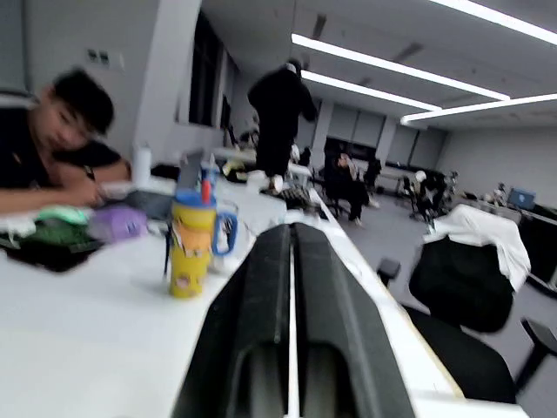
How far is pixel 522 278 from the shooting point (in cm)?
129.0

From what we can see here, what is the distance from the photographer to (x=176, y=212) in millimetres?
508

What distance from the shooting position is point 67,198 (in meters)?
0.809

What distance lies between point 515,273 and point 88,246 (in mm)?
1762

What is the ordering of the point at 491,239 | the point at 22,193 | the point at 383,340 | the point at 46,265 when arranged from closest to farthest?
the point at 383,340
the point at 46,265
the point at 22,193
the point at 491,239

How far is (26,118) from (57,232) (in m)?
0.494

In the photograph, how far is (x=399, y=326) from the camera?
614 mm

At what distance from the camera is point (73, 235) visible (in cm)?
68.2

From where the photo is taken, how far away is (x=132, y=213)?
0.749m

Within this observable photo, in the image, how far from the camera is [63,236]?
66.9 centimetres

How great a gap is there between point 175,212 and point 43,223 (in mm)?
464

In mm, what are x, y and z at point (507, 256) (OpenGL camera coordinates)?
(1137, -184, -1338)

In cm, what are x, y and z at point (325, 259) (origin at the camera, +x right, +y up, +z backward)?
(1.1, -1.1, -7.2)

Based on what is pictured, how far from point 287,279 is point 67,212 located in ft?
2.986

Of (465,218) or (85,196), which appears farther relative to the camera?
(465,218)

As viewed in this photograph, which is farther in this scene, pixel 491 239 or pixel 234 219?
pixel 491 239

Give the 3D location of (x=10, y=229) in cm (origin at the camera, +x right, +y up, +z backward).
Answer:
(-65.6, -2.2, -62.6)

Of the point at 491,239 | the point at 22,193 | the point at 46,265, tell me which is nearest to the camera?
the point at 46,265

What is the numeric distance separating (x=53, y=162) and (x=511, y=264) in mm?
2046

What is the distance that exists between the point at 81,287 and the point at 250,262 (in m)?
0.601

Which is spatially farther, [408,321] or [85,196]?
[85,196]

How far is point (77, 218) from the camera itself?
74.8cm

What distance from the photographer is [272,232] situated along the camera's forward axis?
86mm
